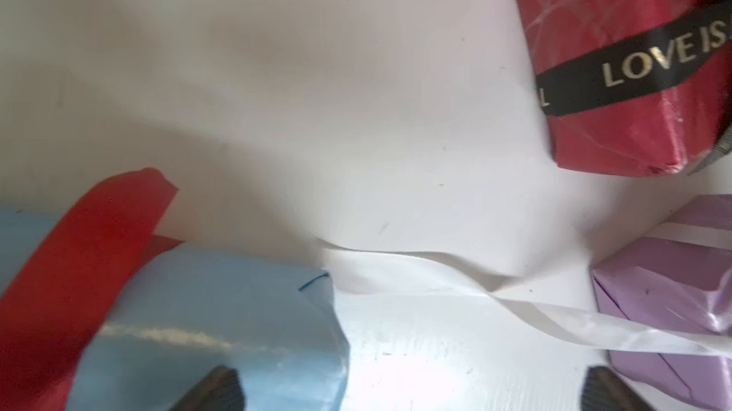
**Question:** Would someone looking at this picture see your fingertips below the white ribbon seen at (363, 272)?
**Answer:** yes

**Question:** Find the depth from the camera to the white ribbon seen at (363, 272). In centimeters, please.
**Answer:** 19.6 cm

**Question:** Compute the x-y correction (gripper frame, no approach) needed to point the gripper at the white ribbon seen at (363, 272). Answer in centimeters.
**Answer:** left 2.5 cm, then down 4.4 cm

